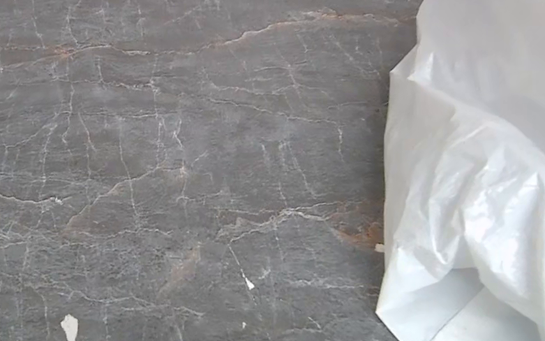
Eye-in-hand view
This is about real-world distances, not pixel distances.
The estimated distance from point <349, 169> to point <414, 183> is five centimetres.
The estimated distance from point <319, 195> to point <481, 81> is seven centimetres.
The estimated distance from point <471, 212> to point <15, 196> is seventeen centimetres.
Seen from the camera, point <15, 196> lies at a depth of nineteen centimetres.
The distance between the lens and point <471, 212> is seventeen centimetres.
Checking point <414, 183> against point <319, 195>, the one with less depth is point <414, 183>.
